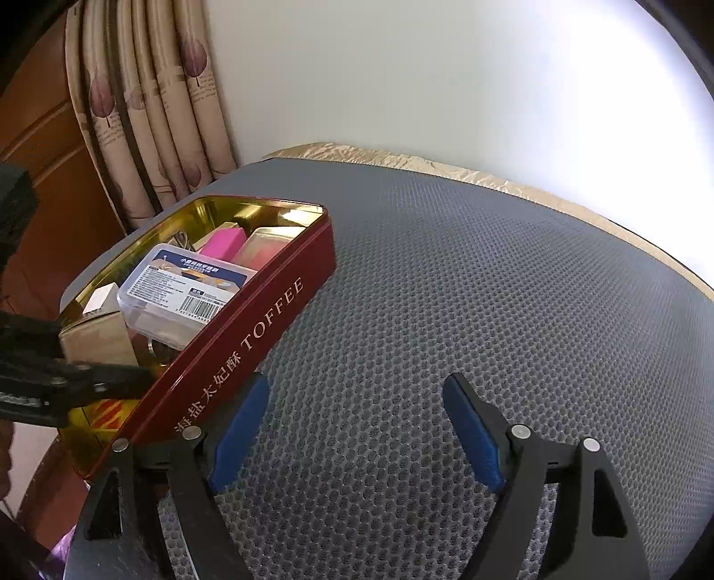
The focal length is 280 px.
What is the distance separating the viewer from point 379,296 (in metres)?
0.209

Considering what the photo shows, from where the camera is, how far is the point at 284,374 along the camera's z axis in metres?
0.168

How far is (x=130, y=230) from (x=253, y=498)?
0.811 metres

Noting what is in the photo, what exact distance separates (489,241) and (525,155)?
8.94 inches

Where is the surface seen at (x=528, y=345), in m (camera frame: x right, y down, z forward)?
(0.118, 0.028, 0.159)

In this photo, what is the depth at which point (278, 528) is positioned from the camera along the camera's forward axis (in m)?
0.100

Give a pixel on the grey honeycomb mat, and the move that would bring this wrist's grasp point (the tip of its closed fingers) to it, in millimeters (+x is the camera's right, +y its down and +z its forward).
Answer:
(469,290), offset (87, -48, 71)

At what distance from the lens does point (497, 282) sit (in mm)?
201

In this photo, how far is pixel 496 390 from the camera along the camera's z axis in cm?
14.6

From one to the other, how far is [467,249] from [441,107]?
292 mm

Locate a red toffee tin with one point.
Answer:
[267, 312]

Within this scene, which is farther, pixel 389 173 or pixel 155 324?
pixel 389 173

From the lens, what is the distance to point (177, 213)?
0.233 m

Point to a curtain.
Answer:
[147, 111]

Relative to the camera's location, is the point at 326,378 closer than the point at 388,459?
No

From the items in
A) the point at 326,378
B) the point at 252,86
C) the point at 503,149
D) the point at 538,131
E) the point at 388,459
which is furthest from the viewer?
the point at 252,86

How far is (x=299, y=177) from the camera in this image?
40.4 centimetres

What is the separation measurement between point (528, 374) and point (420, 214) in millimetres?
204

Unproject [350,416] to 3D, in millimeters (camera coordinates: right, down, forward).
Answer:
(-3, 63, 147)

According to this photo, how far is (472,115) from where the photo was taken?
32.5 centimetres
